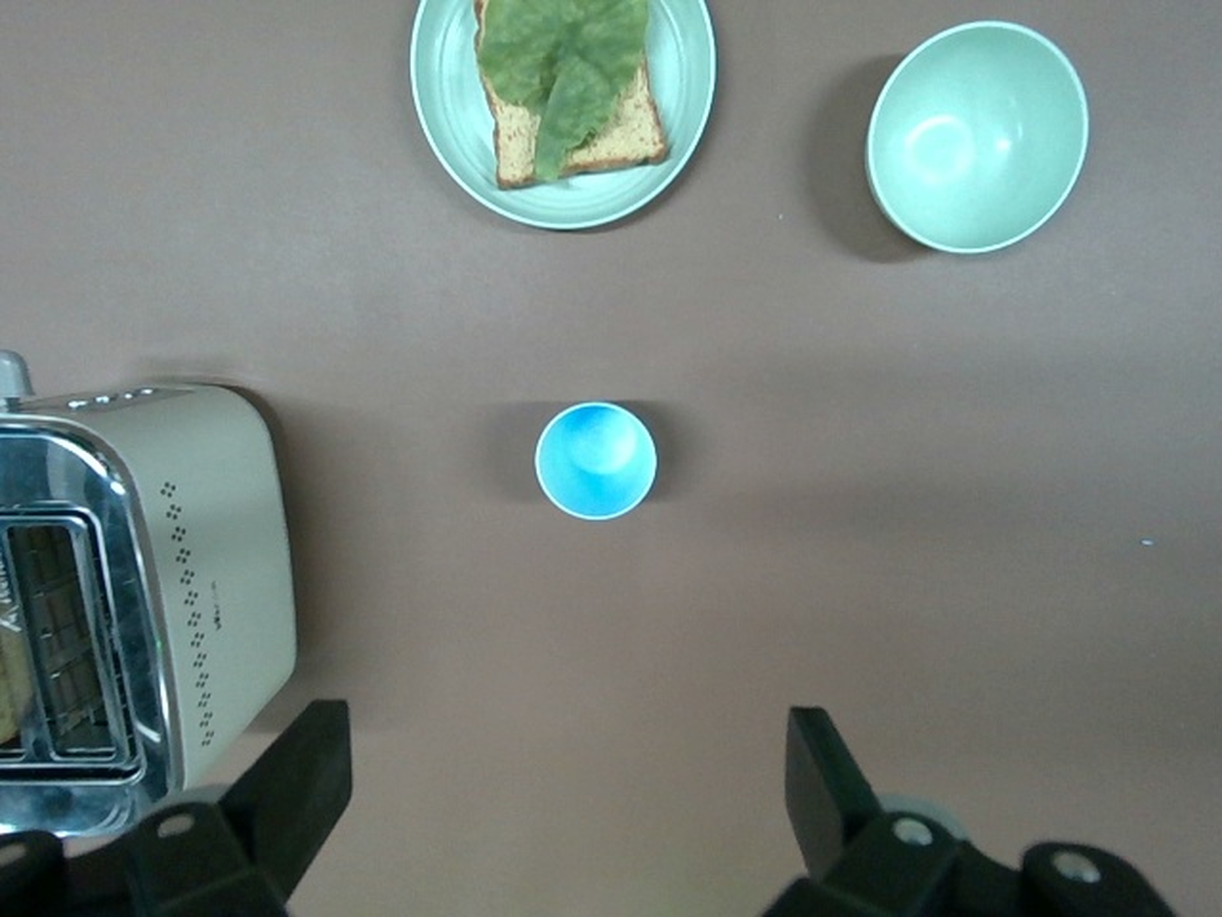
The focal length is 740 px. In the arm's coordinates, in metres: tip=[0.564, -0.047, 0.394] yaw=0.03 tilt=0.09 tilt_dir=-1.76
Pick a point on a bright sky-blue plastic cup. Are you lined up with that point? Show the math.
Bright sky-blue plastic cup: at (596, 461)
Spot straight below the gripper: (613, 456)
Gap right in the picture ≈ -0.012 m
Gap up in the picture ≈ -0.004 m
Picture right, in the arm's axes = (cos(yaw), sin(yaw)) = (cos(0.03), sin(0.03)) = (1.000, 0.030)
Picture up, in the arm's axes = (-sin(yaw), cos(yaw)) = (-0.030, 1.000)
Move = gap right × picture right + gap up × picture up = -0.012 × (1.000, 0.030) + (-0.004) × (-0.030, 1.000) = (-0.012, -0.004) m
Goal = tip + move = (0.564, -0.047) + (-0.012, -0.004) = (0.552, -0.051) m
Distance to move = √((-0.012)² + (-0.004)²) = 0.013 m
Lined up (within 0.02 m)? 0.013 < 0.02, so yes
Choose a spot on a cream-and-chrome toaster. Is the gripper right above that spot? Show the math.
Cream-and-chrome toaster: at (126, 593)
Spot straight below the gripper: (613, 456)
Gap right in the picture ≈ -0.263 m
Gap up in the picture ≈ -0.043 m
Picture right, in the arm's axes = (cos(yaw), sin(yaw)) = (cos(0.03), sin(0.03)) = (1.000, 0.030)
Picture up, in the arm's axes = (-sin(yaw), cos(yaw)) = (-0.030, 1.000)
Move = gap right × picture right + gap up × picture up = -0.263 × (1.000, 0.030) + (-0.043) × (-0.030, 1.000) = (-0.262, -0.051) m
Goal = tip + move = (0.564, -0.047) + (-0.262, -0.051) = (0.302, -0.098) m
Distance to move = √((-0.262)² + (-0.051)²) = 0.267 m
Lined up (within 0.02 m)? 0.267 ≥ 0.02, so no
